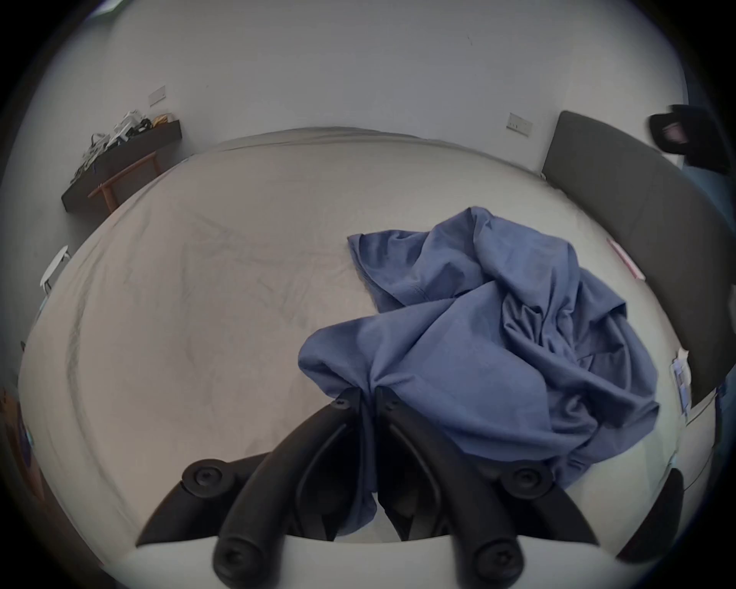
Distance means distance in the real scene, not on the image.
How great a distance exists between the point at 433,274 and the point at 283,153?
2.078 feet

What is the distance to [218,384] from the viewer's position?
5.03 inches

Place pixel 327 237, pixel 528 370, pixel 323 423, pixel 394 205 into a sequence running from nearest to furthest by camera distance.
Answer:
pixel 323 423, pixel 528 370, pixel 327 237, pixel 394 205

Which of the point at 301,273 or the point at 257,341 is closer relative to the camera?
the point at 257,341

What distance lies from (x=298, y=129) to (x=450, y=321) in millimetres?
1199

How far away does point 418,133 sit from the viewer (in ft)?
3.019

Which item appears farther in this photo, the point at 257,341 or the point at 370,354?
the point at 257,341

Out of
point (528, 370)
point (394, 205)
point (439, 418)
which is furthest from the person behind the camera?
point (394, 205)

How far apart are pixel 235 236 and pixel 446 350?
274 mm

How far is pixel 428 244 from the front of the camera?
0.210 metres

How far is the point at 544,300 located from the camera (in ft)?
0.494

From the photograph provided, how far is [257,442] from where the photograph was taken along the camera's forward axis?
10.8cm

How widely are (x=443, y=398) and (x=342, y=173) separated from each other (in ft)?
1.489

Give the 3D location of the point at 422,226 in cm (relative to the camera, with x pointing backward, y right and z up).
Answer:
(-28.7, 7.5, 9.6)

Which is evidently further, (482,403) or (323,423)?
(482,403)

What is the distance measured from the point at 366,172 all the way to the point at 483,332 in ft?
1.371

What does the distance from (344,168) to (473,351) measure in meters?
0.467

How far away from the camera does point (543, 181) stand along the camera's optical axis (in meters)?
0.852

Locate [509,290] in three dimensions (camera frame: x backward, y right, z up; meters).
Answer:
(-0.166, 0.124, 0.005)

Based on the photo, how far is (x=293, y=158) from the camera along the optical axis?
502 mm

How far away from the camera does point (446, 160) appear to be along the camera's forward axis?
2.019 ft

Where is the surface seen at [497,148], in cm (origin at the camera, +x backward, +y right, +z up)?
(-92.2, 74.8, 85.2)

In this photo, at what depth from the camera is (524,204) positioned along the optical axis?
1.461ft
